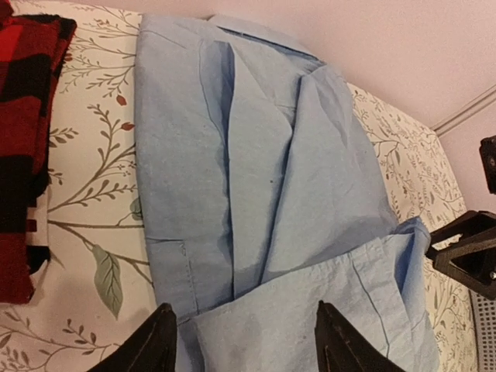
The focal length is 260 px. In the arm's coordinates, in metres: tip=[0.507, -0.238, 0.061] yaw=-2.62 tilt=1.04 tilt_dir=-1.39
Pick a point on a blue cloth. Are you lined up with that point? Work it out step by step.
Blue cloth: pixel (262, 193)
Where the gripper would land, going straight down: (208, 315)
Error right in the picture: about 0.038 m
Error up in the picture: about 0.082 m
Picture right, in the arm's axes = (cos(yaw), sin(yaw)) = (cos(-2.62), sin(-2.62)) = (-0.867, -0.498)
Picture up, in the arm's axes = (-sin(yaw), cos(yaw)) = (0.498, -0.867)
Move = error right * picture right + error up * picture up = 0.038 * (-0.867, -0.498) + 0.082 * (0.498, -0.867) = (0.008, -0.090) m
New position = tip + move = (0.507, -0.238) + (0.008, -0.090) = (0.515, -0.328) m
Distance to move = sqrt(0.008^2 + (-0.090)^2) = 0.090 m
Lined up (within 0.02 m)? 0.090 >= 0.02, so no
